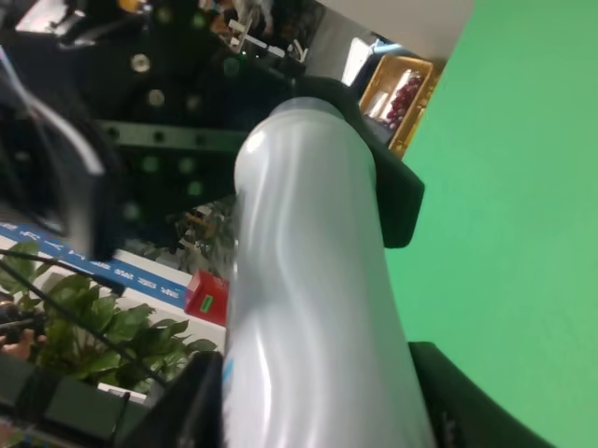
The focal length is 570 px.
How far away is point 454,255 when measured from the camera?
55.1 cm

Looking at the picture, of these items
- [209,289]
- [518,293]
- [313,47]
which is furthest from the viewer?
[313,47]

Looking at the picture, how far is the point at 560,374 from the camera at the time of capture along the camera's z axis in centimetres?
38.5

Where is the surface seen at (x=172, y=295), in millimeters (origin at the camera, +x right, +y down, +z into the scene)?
(-549, 302, 2433)

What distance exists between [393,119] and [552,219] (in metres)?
0.834

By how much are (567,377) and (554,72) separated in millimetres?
290

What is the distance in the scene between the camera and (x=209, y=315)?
236.1cm

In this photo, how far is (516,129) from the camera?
0.547m

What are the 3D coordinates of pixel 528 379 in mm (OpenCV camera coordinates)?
(161, 110, 408)

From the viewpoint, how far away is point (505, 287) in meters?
0.469

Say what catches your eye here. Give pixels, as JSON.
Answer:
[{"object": "bottle", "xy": [308, 281]}]

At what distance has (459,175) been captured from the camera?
60.2cm

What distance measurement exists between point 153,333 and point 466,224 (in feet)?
4.771

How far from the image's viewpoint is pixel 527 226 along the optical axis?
0.476 meters

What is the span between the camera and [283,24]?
4128 millimetres

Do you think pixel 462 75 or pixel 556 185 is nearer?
pixel 556 185

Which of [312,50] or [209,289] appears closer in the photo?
[209,289]

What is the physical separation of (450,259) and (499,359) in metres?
0.132
